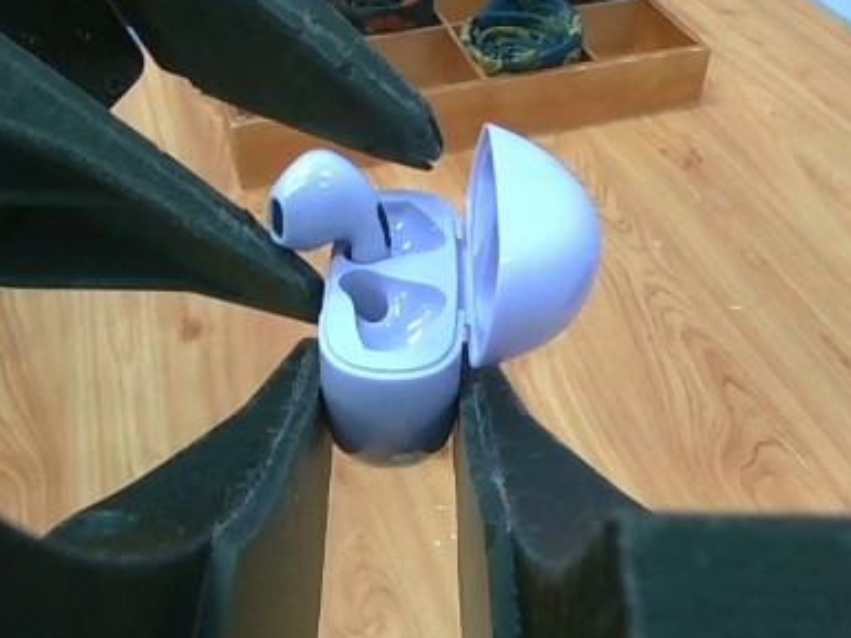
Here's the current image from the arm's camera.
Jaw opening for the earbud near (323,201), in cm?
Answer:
Around 1.7 centimetres across.
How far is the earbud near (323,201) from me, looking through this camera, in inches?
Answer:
5.0 inches or so.
